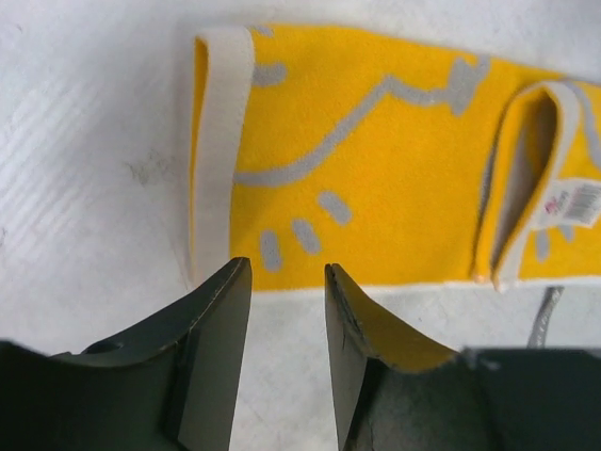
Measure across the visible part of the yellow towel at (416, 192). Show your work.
Real size ≈ 12.4 cm
Endpoints: (416, 43), (416, 284)
Size in the image = 284 - 43 = 241 px
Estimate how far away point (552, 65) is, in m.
0.231
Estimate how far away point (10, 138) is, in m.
0.153
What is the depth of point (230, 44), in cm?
15.7
